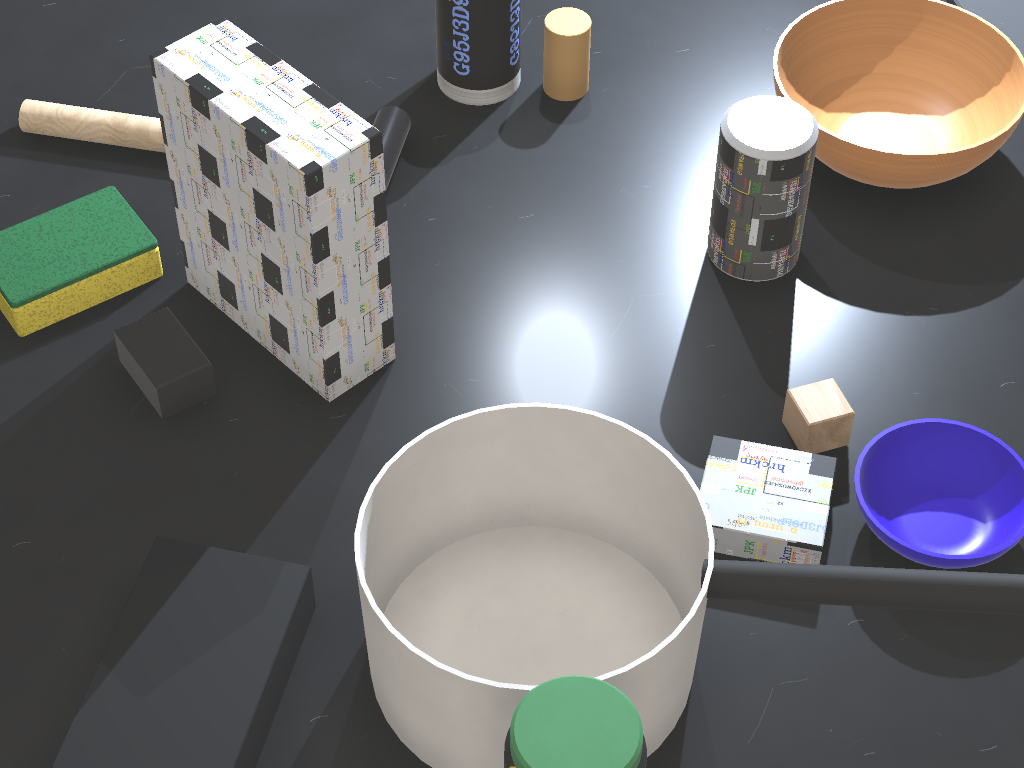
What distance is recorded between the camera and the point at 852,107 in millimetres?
1480

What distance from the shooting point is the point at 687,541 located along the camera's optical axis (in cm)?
111.6

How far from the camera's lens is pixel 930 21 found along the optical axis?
1471 millimetres

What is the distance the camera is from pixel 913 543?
47.19 inches

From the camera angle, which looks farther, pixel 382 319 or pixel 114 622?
pixel 382 319

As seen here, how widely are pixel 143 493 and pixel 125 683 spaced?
178mm

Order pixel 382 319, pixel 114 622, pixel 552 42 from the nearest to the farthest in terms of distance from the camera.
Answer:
pixel 114 622 → pixel 382 319 → pixel 552 42

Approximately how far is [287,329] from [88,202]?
0.201m

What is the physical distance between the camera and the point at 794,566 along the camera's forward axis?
1.039m

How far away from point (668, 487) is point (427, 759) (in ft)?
0.686

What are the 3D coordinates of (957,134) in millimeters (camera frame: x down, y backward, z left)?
(-190, -1455, -339)

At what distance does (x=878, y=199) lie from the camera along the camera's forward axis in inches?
55.82

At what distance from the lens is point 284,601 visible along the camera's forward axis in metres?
1.119

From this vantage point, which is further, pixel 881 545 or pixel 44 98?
pixel 44 98

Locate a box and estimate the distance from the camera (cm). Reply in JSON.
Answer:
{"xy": [278, 205], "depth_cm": 117.9}

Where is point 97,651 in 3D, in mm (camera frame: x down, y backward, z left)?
(160, -1146, 249)

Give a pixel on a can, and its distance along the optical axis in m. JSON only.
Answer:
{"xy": [761, 187], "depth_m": 1.288}

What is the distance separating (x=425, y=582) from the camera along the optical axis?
1.177 metres

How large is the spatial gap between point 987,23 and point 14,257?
0.737 metres
